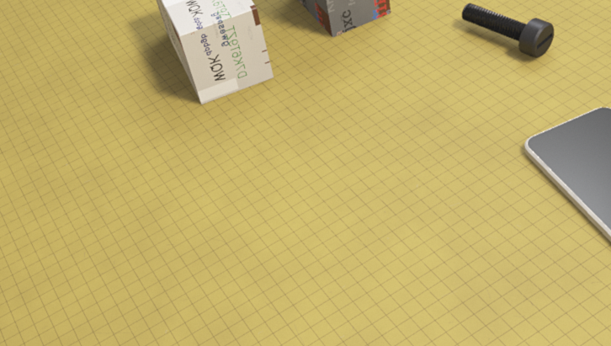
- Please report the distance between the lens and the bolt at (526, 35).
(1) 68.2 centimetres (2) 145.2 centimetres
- 1
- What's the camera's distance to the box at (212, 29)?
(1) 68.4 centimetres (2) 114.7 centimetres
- 1
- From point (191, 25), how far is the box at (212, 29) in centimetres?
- 1.8 centimetres
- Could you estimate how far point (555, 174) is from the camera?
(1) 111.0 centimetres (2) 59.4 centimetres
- 2
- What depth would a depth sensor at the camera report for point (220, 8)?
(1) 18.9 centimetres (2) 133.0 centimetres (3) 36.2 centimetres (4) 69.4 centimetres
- 4
